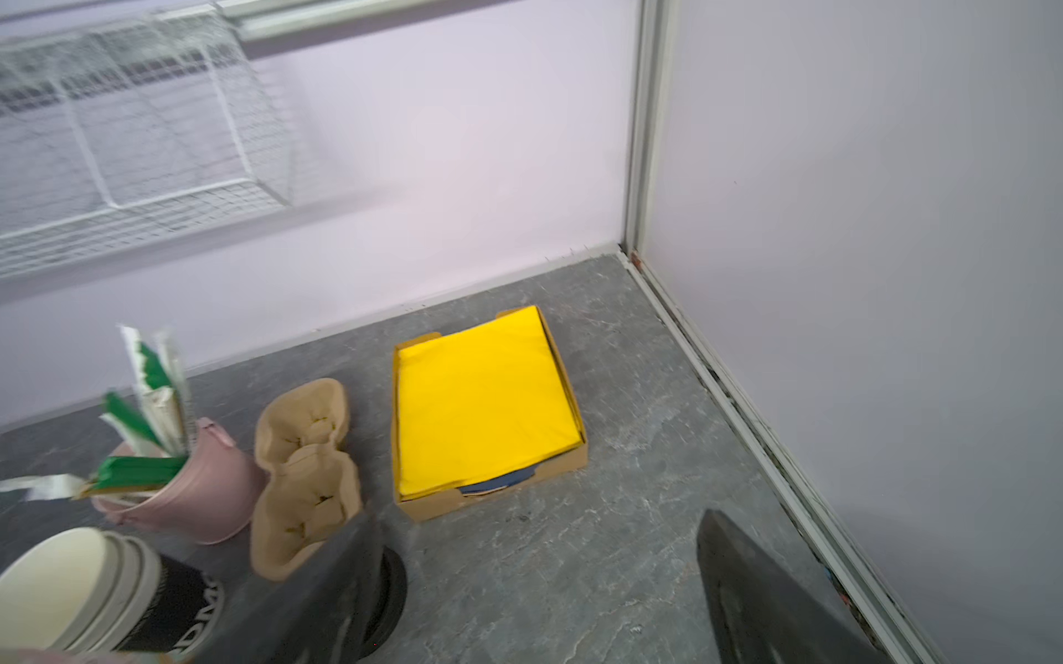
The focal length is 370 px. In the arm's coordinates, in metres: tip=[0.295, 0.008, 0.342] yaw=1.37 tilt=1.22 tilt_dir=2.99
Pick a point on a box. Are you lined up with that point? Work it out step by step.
Box: pixel (444, 501)
Spot straight below the gripper: (580, 648)
Offset right in the picture ≈ -0.132 m
Offset up in the picture ≈ 0.112 m
Picture right, in the arm's axes = (cos(yaw), sin(yaw)) = (cos(1.37), sin(1.37)) = (0.199, 0.980)
Picture up, in the arm's axes = (-sin(yaw), cos(yaw)) = (-0.980, 0.199)
Move = offset right × picture right + offset up × picture up = -0.132 × (0.199, 0.980) + 0.112 × (-0.980, 0.199) = (-0.136, -0.107) m
New position = tip + move = (0.295, 0.008) + (-0.136, -0.107) = (0.159, -0.099) m
Distance to move = √((-0.136)² + (-0.107)²) = 0.173 m
Lined up (within 0.02 m)? 0.173 ≥ 0.02, so no
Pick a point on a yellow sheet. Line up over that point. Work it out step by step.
Yellow sheet: pixel (485, 413)
Spot straight below the gripper: (580, 648)
Offset right in the picture ≈ -0.094 m
Offset up in the picture ≈ 0.200 m
Picture right, in the arm's axes = (cos(yaw), sin(yaw)) = (cos(1.37), sin(1.37)) = (0.199, 0.980)
Picture up, in the arm's axes = (-sin(yaw), cos(yaw)) = (-0.980, 0.199)
Move = offset right × picture right + offset up × picture up = -0.094 × (0.199, 0.980) + 0.200 × (-0.980, 0.199) = (-0.215, -0.052) m
New position = tip + move = (0.295, 0.008) + (-0.215, -0.052) = (0.080, -0.044) m
Distance to move = √((-0.215)² + (-0.052)²) = 0.221 m
Lined up before the move (within 0.02 m)? 0.221 ≥ 0.02, so no
